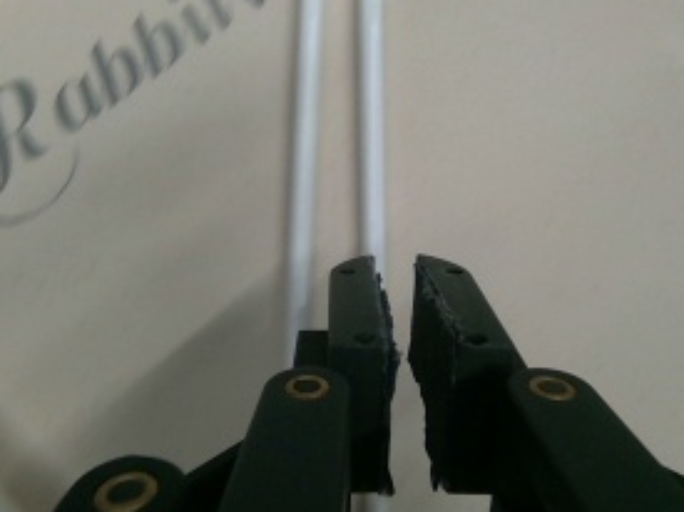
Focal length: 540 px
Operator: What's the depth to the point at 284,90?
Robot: approximately 15.2 cm
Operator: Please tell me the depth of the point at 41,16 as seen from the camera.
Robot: approximately 14.7 cm
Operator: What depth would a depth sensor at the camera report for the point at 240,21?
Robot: approximately 15.6 cm
